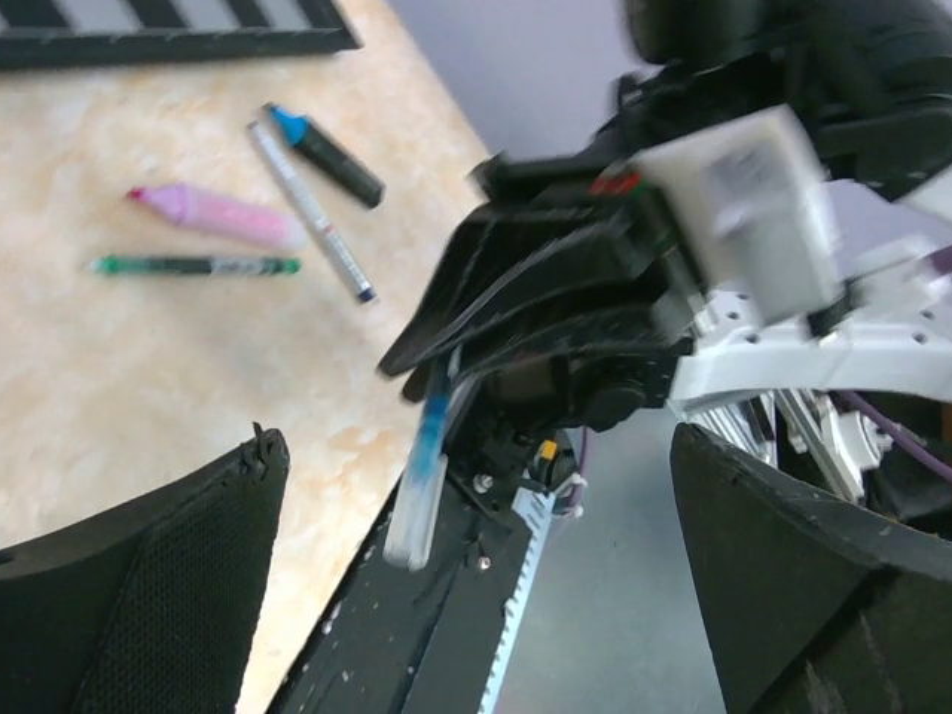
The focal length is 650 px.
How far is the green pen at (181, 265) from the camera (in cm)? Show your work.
Physical size ≈ 11.5 cm
Opposite edges: (91, 264), (299, 267)
Apparent size = √((299 − 91)² + (267 − 264)²) = 208 px
Depth = focal length × physical size ÷ apparent size = 650 × 11.5 ÷ 208 = 35.9 cm
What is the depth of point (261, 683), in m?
0.29
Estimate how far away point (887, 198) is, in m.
0.28
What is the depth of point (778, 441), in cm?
119.5
